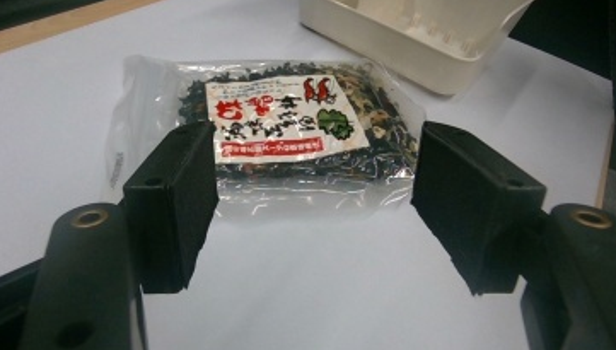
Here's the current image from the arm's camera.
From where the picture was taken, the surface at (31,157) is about 26.2 cm away.
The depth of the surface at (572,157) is 36.8 cm.
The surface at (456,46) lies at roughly 46.8 cm from the camera.
